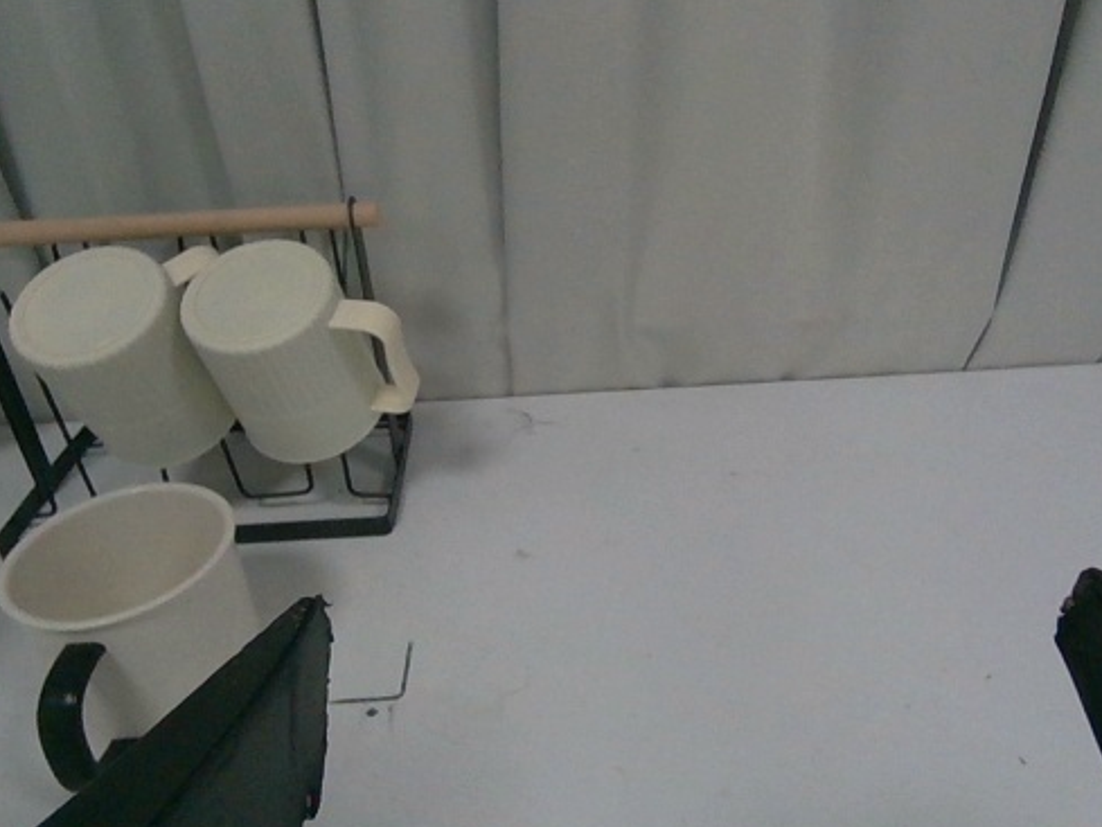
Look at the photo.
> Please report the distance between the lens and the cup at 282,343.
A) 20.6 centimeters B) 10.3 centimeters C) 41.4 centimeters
C
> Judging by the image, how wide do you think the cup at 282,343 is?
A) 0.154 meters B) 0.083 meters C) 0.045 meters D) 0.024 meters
B
